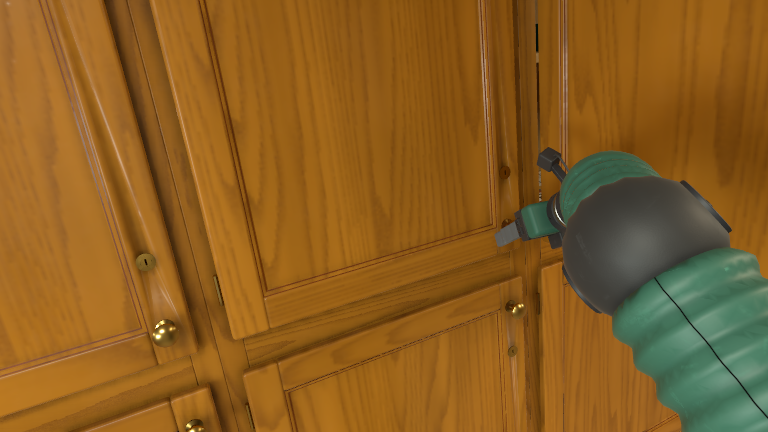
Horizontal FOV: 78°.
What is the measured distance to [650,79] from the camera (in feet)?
2.186

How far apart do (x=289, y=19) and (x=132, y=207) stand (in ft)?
1.091

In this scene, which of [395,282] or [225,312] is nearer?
[225,312]

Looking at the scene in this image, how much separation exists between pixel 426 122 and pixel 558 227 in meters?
0.274

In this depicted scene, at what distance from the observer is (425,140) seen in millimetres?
806

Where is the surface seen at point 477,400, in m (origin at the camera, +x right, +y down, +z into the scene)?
(0.195, 0.385, 1.000)

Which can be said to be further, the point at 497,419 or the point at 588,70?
the point at 497,419

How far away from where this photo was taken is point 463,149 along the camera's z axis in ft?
2.764

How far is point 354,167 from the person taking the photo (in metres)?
0.762

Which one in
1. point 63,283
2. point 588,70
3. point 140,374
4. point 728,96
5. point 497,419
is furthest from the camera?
point 497,419

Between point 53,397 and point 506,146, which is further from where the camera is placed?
point 506,146

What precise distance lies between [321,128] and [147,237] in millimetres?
288

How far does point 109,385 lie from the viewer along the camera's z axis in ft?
2.262

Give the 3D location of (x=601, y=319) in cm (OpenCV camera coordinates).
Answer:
(50.6, 24.1, 111.3)

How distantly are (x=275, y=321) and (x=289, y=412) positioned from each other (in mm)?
173

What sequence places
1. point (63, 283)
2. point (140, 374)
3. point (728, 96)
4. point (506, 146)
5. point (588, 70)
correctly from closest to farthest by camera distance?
1. point (728, 96)
2. point (63, 283)
3. point (140, 374)
4. point (588, 70)
5. point (506, 146)

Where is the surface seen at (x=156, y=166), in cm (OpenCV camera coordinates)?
(-30.9, -6.7, 65.0)

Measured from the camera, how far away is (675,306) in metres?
0.251

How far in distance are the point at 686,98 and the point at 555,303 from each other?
0.524 meters

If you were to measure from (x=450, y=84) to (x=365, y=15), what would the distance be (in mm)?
182

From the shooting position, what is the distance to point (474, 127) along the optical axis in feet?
2.761

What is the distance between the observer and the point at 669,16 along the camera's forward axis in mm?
621

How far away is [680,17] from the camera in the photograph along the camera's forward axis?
0.608 metres
